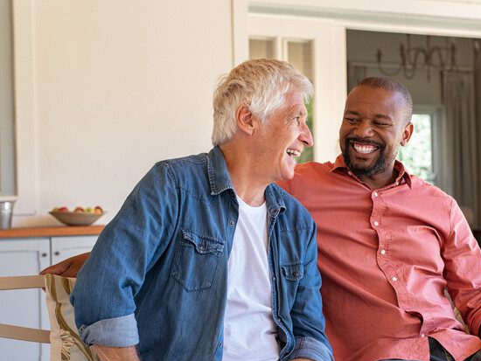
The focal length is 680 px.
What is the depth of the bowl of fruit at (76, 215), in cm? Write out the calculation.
Edges: (49, 213), (104, 212)
Real size ≈ 30.6 cm
Size in the image = √((104 − 49)² + (213 − 212)²) = 55 px
Depth = focal length × real size ÷ size in the image = 680 × 30.6 ÷ 55 = 378.3 cm
